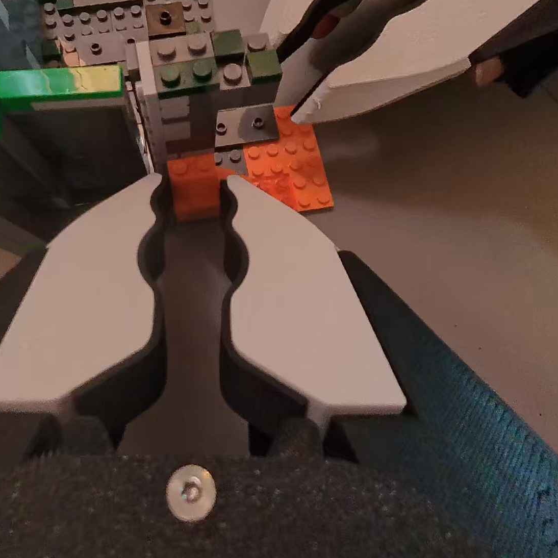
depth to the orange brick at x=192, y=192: 5.3 in.
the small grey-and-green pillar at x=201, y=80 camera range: 3.7 in.
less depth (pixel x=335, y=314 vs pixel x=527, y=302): Pixel x=335, y=314.
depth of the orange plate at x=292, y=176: 6.8 in.
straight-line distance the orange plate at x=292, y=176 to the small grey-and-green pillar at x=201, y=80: 3.2 in.
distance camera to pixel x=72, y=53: 6.2 in.
